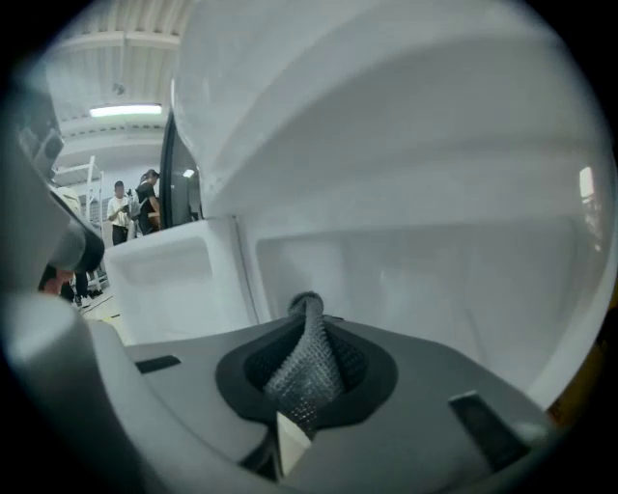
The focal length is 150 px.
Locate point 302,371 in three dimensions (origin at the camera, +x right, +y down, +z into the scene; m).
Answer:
(-0.004, 0.070, 0.065)

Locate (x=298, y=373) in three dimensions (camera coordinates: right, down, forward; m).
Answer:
(-0.006, 0.071, 0.065)

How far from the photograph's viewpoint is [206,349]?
0.048m

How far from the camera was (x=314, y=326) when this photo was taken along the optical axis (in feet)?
0.296

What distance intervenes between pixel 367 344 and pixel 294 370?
0.042 m

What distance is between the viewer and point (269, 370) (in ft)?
0.201

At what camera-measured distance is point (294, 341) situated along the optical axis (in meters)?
0.083

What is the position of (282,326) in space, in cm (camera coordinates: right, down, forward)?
(-1.6, 4.9, 8.0)

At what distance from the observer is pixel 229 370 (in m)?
0.040

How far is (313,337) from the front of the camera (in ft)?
0.274

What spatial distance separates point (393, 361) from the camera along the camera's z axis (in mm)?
44

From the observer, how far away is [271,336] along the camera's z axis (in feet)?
0.221

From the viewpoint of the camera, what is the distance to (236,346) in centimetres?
5.3
